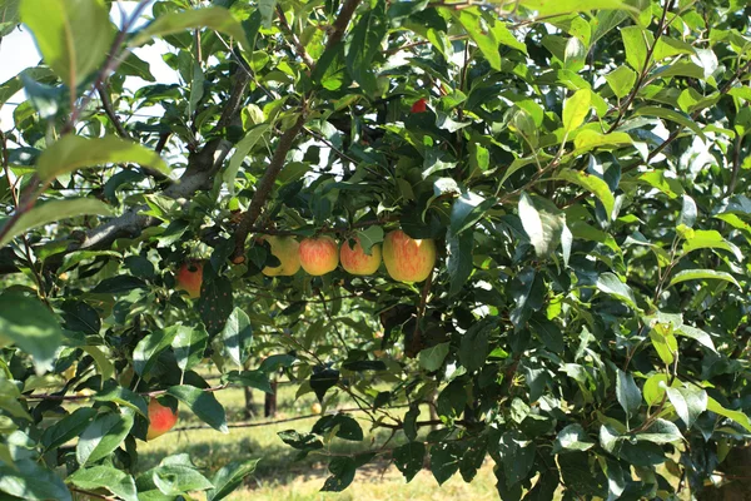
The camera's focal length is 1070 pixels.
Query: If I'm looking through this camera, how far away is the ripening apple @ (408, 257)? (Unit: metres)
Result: about 1.388 metres
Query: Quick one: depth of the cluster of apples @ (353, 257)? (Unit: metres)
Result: about 1.459 metres
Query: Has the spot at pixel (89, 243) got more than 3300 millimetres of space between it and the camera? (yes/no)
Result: no
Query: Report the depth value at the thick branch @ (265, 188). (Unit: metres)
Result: about 1.329 metres
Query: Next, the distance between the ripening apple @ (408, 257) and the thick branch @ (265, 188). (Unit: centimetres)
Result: about 20.8 centimetres
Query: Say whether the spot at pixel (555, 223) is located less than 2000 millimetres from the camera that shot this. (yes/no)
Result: yes
